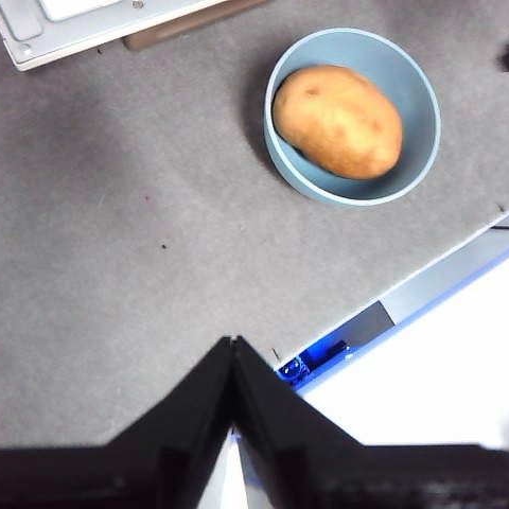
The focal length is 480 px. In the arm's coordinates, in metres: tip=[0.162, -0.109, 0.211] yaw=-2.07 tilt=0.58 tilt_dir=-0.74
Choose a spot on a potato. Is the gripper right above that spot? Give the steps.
Potato: at (331, 111)
Going straight down, the gripper lands at: (185, 362)
Gap right in the picture ≈ 0.086 m
Gap up in the picture ≈ 0.155 m
Picture right, in the arm's axes = (cos(yaw), sin(yaw)) = (cos(-2.07), sin(-2.07)) = (-0.479, -0.878)
Picture up, in the arm's axes = (-sin(yaw), cos(yaw)) = (0.878, -0.479)
Move = gap right × picture right + gap up × picture up = 0.086 × (-0.479, -0.878) + 0.155 × (0.878, -0.479) = (0.095, -0.150) m
Goal = tip + move = (0.162, -0.109) + (0.095, -0.150) = (0.257, -0.259) m
Distance to move = √(0.095² + (-0.150)²) = 0.178 m
Lined up (within 0.02 m)? 0.178 ≥ 0.02, so no
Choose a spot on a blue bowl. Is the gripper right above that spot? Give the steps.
Blue bowl: at (358, 50)
Going straight down, the gripper lands at: (185, 362)
Gap right in the picture ≈ 0.113 m
Gap up in the picture ≈ 0.210 m
Picture right, in the arm's axes = (cos(yaw), sin(yaw)) = (cos(-2.07), sin(-2.07)) = (-0.479, -0.878)
Picture up, in the arm's axes = (-sin(yaw), cos(yaw)) = (0.878, -0.479)
Move = gap right × picture right + gap up × picture up = 0.113 × (-0.479, -0.878) + 0.210 × (0.878, -0.479) = (0.130, -0.200) m
Goal = tip + move = (0.162, -0.109) + (0.130, -0.200) = (0.292, -0.309) m
Distance to move = √(0.130² + (-0.200)²) = 0.239 m
Lined up (within 0.02 m)? 0.239 ≥ 0.02, so no
